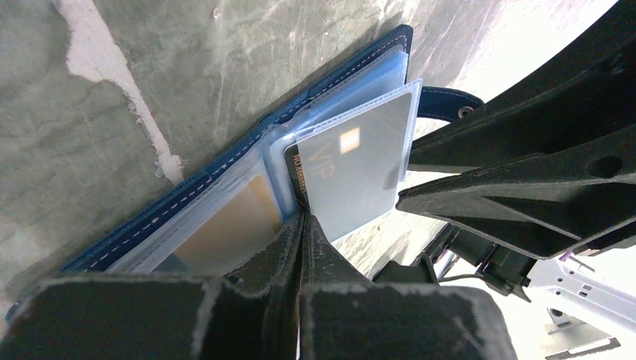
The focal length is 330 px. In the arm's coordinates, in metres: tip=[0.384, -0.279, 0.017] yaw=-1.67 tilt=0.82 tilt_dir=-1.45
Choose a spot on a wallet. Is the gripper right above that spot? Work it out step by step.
Wallet: at (316, 163)
Where the gripper would land: (293, 212)
Gap right in the picture: about 0.003 m
Gap up in the picture: about 0.035 m
Picture right, in the arm's axes = (cos(yaw), sin(yaw)) = (cos(-1.67), sin(-1.67)) = (-0.099, -0.995)
Picture up, in the arm's axes = (-sin(yaw), cos(yaw)) = (0.995, -0.099)
Move = gap right * picture right + gap up * picture up = 0.003 * (-0.099, -0.995) + 0.035 * (0.995, -0.099) = (0.035, -0.006) m
Goal = tip + move = (0.384, -0.279) + (0.035, -0.006) = (0.419, -0.285) m
Length of the move = sqrt(0.035^2 + (-0.006)^2) = 0.036 m
Lined up (within 0.02 m)? 0.036 >= 0.02, so no
